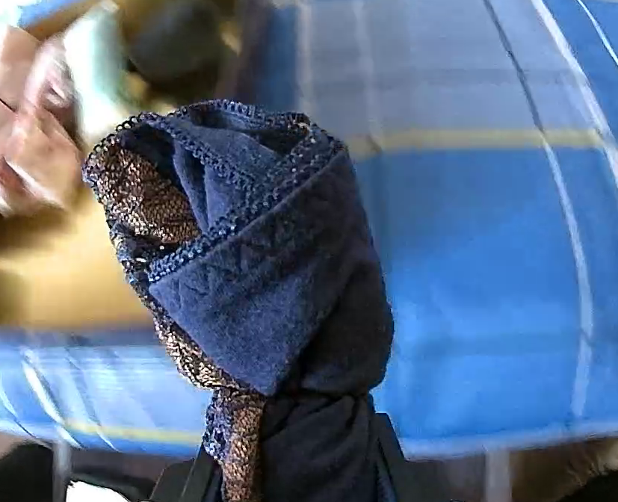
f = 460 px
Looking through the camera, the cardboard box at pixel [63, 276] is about 26.5 centimetres away.
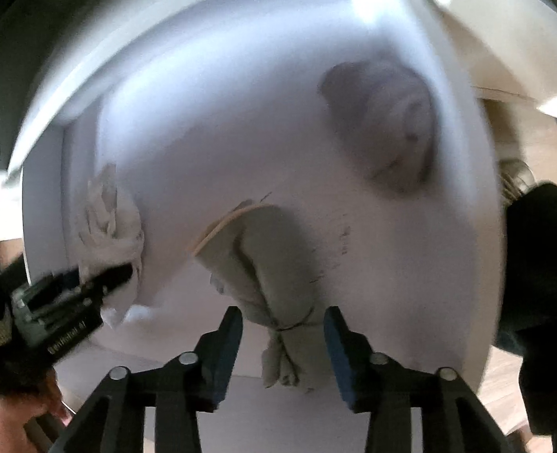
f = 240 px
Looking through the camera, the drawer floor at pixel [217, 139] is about 17.5 centimetres away.
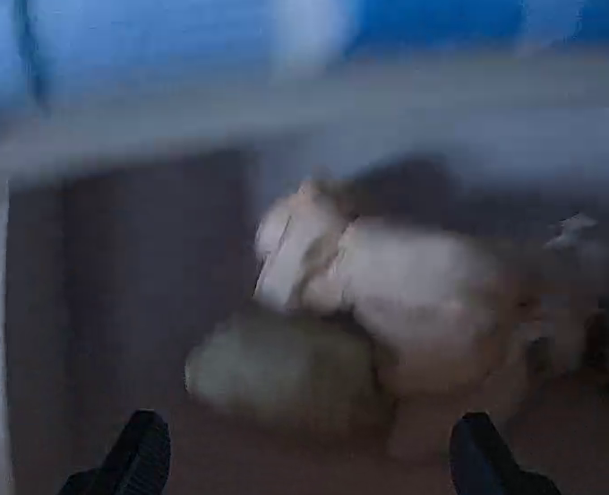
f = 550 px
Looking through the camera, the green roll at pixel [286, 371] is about 24.6 centimetres away.
